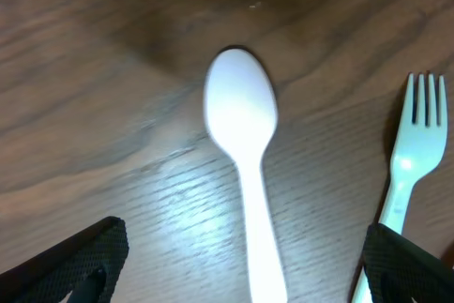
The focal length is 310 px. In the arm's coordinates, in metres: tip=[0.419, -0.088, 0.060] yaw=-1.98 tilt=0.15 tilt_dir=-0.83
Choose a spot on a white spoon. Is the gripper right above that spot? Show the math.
White spoon: at (240, 107)
Going straight down, the gripper lands at: (235, 162)
Error right in the picture ≈ 0.002 m
Error up in the picture ≈ 0.029 m
Picture right, in the arm's axes = (cos(yaw), sin(yaw)) = (cos(-1.98), sin(-1.98)) = (-0.398, -0.917)
Picture up, in the arm's axes = (-sin(yaw), cos(yaw)) = (0.917, -0.398)
Move = error right × picture right + error up × picture up = 0.002 × (-0.398, -0.917) + 0.029 × (0.917, -0.398) = (0.026, -0.013) m
Target = tip + move = (0.419, -0.088) + (0.026, -0.013) = (0.445, -0.101) m
Length of the move = √(0.026² + (-0.013)²) = 0.029 m
Lined up (within 0.02 m)? 0.029 ≥ 0.02, so no
